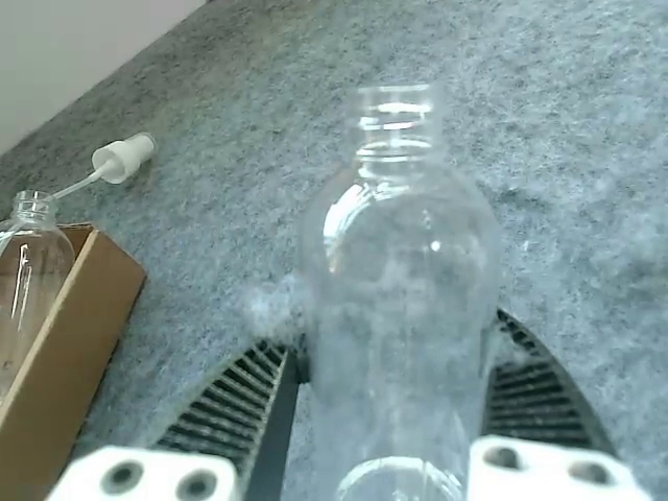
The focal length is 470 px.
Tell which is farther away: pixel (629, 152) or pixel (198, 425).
pixel (629, 152)
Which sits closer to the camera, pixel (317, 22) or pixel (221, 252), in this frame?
pixel (221, 252)
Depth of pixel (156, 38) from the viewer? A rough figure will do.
420 mm
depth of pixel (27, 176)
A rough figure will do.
359 mm
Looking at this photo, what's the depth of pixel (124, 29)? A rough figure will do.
402 mm
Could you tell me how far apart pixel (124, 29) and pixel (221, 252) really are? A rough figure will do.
268 mm
